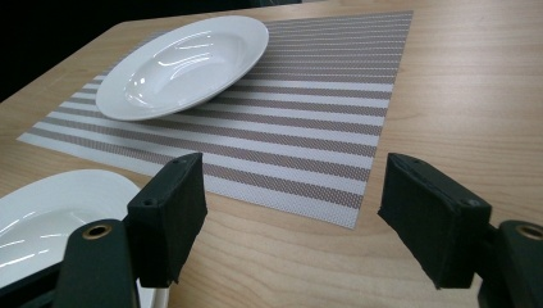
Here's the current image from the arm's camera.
[request] Which one is closer up, the spot at pixel x=502, y=149 or the spot at pixel x=87, y=96?
A) the spot at pixel x=502, y=149 B) the spot at pixel x=87, y=96
[reply] A
[request] Which one is closer up, the spot at pixel x=165, y=248 or the spot at pixel x=236, y=159?
A) the spot at pixel x=165, y=248 B) the spot at pixel x=236, y=159
[reply] A
[request] Which one is closer up, the spot at pixel x=296, y=240 or the spot at pixel x=474, y=40?
A) the spot at pixel x=474, y=40 B) the spot at pixel x=296, y=240
[reply] B
[request] How much distance separates the camera from the spot at pixel x=521, y=155?
A) 37.8 cm B) 17.9 cm
[reply] B
